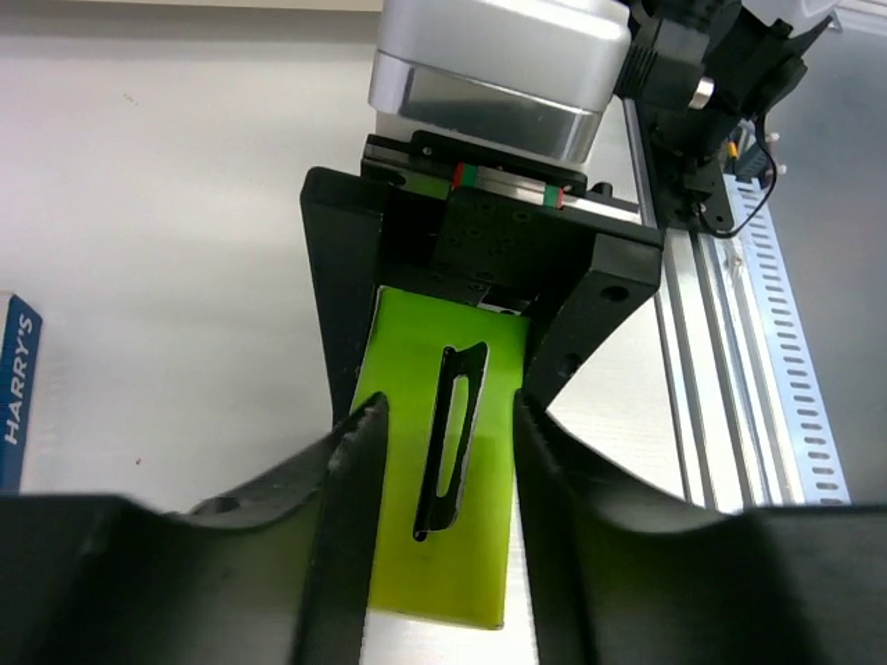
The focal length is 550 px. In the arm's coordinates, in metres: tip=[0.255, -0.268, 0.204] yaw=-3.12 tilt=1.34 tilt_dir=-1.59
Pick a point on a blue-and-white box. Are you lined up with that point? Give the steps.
Blue-and-white box: at (20, 322)
Where the gripper would land if lowered vertically: (434, 429)
Gap right in the picture ≈ -0.221 m
Gap up in the picture ≈ 0.094 m
Picture right, in the arm's axes = (cos(yaw), sin(yaw)) = (cos(-3.12), sin(-3.12)) = (-1.000, -0.022)
Picture up, in the arm's axes = (-sin(yaw), cos(yaw)) = (0.022, -1.000)
Move = gap right × picture right + gap up × picture up = -0.221 × (-1.000, -0.022) + 0.094 × (0.022, -1.000) = (0.223, -0.089) m
Target = tip + move = (0.255, -0.268) + (0.223, -0.089) = (0.478, -0.357) m
Length of the move = √(0.223² + (-0.089)²) = 0.240 m
Lined up (within 0.02 m)? 0.240 ≥ 0.02, so no
